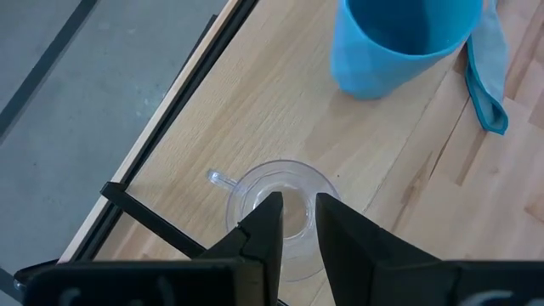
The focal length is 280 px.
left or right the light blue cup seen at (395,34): right
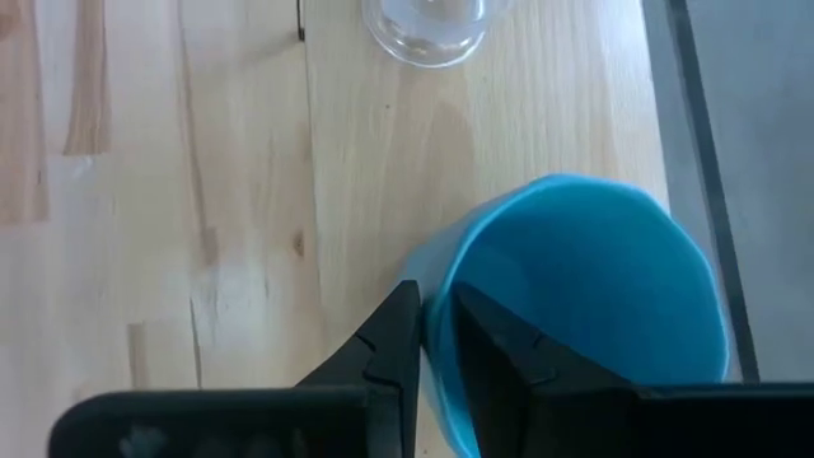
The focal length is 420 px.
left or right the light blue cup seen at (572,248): right
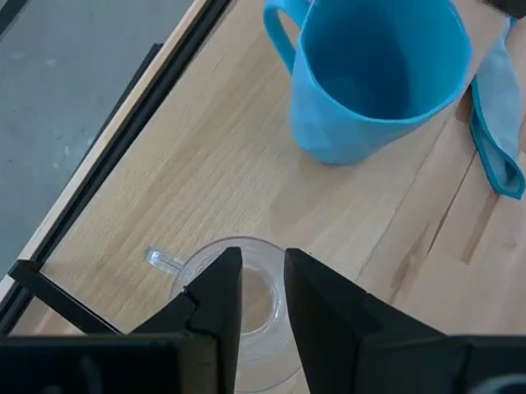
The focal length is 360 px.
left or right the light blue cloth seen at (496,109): right
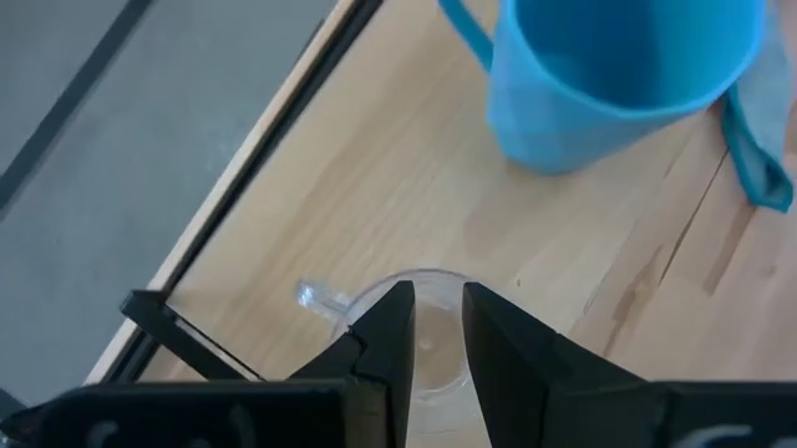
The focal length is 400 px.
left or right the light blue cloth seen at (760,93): right
